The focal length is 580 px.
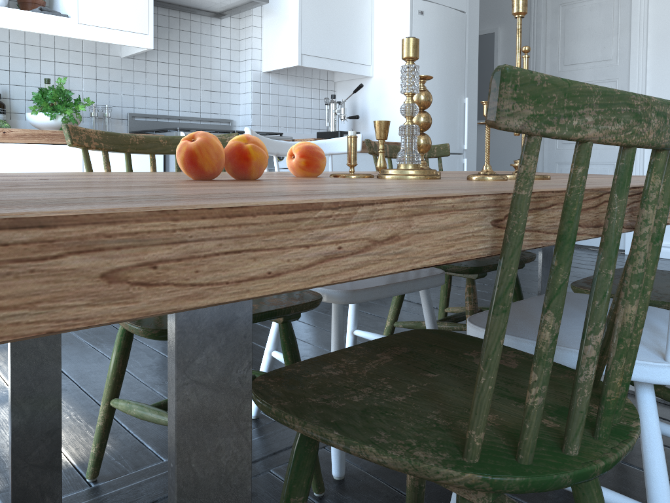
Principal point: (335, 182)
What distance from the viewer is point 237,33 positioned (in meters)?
3.80

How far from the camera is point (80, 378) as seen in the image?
197cm

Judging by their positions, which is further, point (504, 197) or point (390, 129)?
point (390, 129)

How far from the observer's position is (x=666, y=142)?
57 centimetres

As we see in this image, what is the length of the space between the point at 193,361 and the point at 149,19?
2817 mm

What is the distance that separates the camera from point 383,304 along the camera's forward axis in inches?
119

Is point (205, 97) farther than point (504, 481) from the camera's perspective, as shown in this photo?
Yes

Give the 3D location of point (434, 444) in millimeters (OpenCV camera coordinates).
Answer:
(108, 282, 622)

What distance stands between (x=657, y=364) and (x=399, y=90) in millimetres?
2990

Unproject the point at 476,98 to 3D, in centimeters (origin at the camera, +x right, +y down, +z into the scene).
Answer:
(106, -63, 430)

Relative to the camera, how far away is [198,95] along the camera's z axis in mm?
3628

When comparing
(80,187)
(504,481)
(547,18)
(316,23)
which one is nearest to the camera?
(504,481)

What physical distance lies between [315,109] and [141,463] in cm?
294

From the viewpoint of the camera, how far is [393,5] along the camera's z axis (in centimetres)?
377

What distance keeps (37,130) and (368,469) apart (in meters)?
2.03

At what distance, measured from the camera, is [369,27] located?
3876 mm

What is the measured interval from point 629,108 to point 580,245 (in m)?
5.48

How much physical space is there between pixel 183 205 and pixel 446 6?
152 inches

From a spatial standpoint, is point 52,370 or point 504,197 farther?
point 52,370

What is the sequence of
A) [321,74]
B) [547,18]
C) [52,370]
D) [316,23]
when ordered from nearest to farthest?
[52,370] → [316,23] → [321,74] → [547,18]

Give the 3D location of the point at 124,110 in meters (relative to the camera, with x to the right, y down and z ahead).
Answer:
(-1.21, -0.42, 3.32)

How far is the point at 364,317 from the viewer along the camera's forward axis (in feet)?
9.17

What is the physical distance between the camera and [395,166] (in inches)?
143
